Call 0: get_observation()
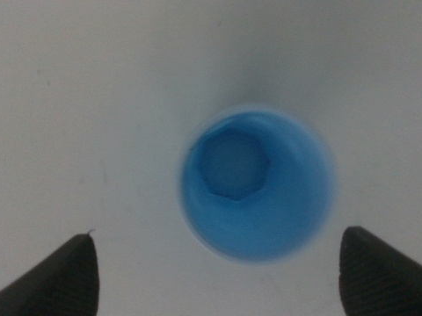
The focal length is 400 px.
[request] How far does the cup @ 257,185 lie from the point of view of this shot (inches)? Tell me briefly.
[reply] 10.1 in from the camera.
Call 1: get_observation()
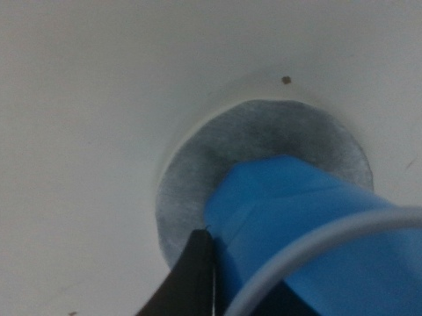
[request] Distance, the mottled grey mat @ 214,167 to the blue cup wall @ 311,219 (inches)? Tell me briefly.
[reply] approx 1.7 in
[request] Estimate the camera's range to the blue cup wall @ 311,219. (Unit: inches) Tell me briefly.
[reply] Depth: 6.1 in.
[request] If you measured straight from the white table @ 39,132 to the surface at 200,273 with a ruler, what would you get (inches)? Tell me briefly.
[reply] Approximately 3.4 in.
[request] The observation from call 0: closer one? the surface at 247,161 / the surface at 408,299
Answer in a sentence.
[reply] Pretty sure it's the surface at 408,299.
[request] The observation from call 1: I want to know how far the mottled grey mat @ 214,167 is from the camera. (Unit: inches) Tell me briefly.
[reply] 6.2 in.
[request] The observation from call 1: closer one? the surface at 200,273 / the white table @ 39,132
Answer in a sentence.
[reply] The surface at 200,273 is closer to the camera.
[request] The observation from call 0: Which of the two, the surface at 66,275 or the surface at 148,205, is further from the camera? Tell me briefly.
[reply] the surface at 148,205
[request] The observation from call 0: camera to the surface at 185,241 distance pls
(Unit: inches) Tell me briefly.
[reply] About 10.1 in.
